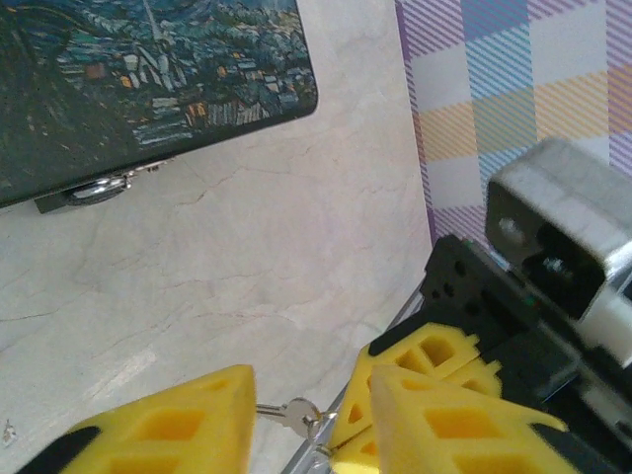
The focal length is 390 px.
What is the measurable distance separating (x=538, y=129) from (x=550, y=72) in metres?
0.081

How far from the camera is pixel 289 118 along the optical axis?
20.8 centimetres

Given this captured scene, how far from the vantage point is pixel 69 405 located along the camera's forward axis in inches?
7.50

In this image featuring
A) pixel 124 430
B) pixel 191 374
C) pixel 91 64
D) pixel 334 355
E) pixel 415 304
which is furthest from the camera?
pixel 415 304

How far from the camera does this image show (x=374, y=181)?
19.21 inches

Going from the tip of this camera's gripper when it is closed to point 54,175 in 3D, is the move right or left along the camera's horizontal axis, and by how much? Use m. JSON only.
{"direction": "left", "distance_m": 0.075}

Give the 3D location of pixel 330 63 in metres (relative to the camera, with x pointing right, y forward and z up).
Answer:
(0.021, 0.410, 0.185)

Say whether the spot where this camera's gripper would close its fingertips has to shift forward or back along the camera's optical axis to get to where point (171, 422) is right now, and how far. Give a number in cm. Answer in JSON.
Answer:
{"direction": "back", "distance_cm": 2.2}

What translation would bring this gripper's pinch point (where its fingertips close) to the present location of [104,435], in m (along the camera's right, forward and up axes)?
(-0.033, -0.033, 0.004)

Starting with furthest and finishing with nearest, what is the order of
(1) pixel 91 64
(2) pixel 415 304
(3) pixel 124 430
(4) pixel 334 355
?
1. (2) pixel 415 304
2. (4) pixel 334 355
3. (1) pixel 91 64
4. (3) pixel 124 430

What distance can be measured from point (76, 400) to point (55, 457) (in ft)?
0.551

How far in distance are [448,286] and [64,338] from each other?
187 millimetres

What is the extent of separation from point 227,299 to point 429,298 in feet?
0.480

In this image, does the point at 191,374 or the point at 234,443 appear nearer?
the point at 234,443

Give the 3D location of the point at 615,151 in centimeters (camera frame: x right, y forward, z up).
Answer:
(43.4, 54.5, 12.3)

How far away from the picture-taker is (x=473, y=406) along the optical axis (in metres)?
0.069

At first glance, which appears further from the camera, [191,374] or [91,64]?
[191,374]

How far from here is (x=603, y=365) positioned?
132 millimetres

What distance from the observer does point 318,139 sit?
0.386 meters

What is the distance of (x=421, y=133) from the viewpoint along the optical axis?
68.0 centimetres

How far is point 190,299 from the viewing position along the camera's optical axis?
9.93 inches

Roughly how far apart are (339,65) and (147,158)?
13.49 inches

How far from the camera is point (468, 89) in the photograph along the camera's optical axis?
0.618 metres

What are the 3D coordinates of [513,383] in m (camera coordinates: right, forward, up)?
(0.068, 0.129, -0.049)

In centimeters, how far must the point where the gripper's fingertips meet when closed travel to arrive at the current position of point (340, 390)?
33.4

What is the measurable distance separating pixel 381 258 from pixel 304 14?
289mm
